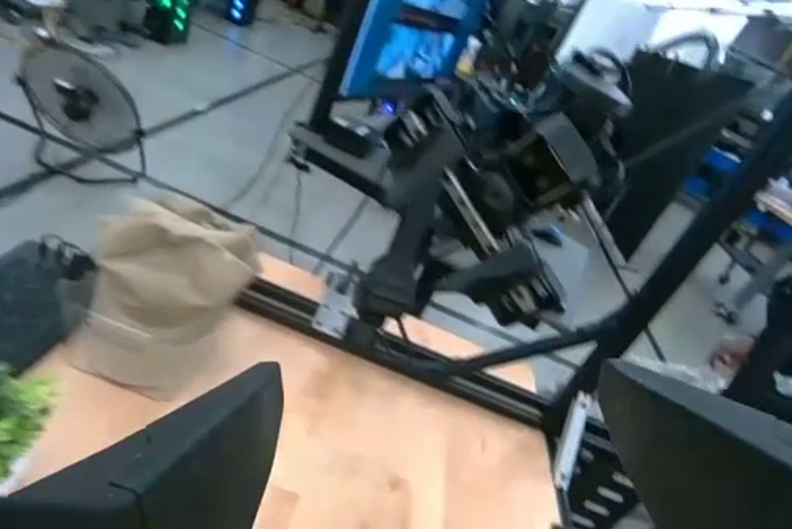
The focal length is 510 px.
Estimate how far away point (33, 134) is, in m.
2.705
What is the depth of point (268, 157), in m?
3.679
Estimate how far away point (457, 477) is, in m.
0.720
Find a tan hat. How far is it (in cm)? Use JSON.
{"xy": [176, 258], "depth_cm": 61.8}
